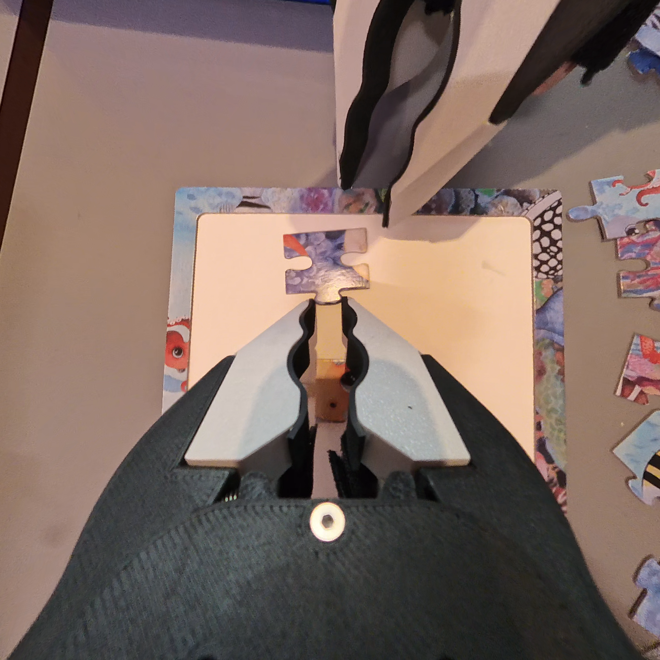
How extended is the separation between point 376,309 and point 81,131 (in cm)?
20.7

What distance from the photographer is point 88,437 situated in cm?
15.5

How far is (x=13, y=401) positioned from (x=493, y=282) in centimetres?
27.8

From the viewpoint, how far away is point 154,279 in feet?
0.524

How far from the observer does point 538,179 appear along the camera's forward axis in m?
0.154

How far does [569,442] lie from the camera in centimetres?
14.4

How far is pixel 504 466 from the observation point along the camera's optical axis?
6.2 centimetres

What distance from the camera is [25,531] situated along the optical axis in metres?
0.154

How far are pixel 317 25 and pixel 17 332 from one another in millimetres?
252

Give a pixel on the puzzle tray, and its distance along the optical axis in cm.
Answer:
(446,321), 15.1 cm

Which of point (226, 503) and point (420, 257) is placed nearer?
point (226, 503)

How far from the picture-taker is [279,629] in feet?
0.125

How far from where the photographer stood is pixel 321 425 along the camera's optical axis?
15.0 centimetres

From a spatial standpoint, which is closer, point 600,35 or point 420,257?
point 600,35

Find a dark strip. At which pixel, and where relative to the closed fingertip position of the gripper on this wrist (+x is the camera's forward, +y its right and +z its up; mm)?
[18, 71], offset (19, -193, 144)

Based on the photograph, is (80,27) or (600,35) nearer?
(600,35)

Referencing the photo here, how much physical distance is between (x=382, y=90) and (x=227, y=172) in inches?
3.71

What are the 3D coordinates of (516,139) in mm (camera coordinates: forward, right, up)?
(155, 104, 107)

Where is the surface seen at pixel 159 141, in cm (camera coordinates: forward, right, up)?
(16.4, -10.1, 11.2)
